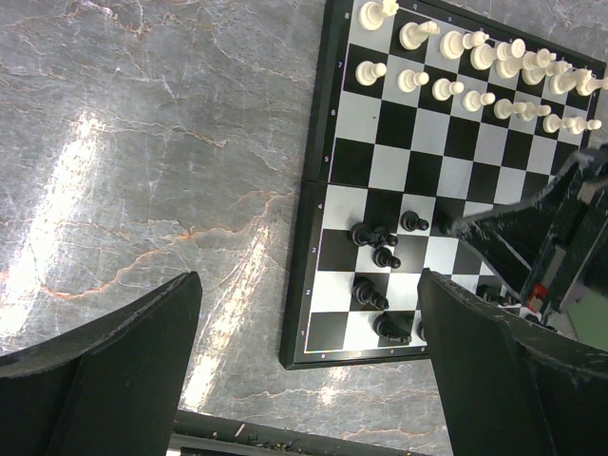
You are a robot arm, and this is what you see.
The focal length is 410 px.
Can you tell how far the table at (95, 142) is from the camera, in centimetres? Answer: 24.8
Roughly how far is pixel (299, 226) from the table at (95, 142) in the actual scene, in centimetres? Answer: 14.1
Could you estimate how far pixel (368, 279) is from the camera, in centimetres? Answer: 31.6
